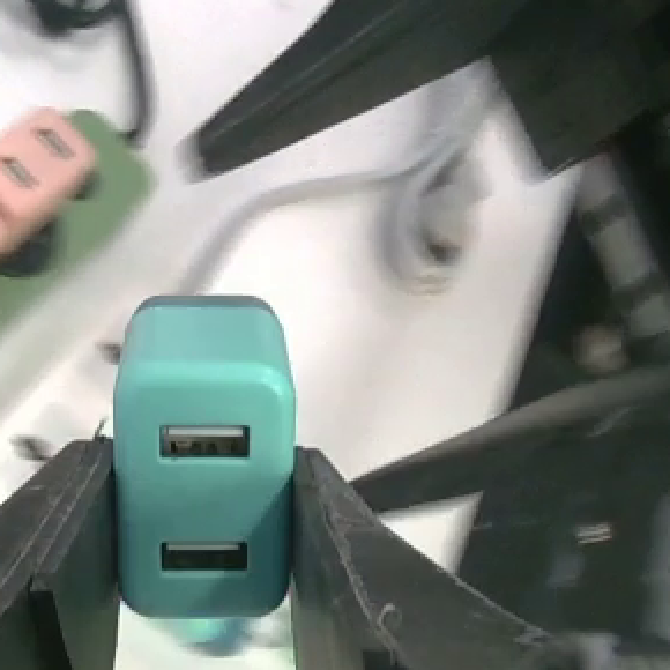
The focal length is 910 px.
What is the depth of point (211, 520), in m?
0.13
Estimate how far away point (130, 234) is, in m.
0.39
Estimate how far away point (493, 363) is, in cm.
47.5
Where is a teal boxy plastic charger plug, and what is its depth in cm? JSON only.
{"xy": [206, 391], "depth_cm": 12.3}
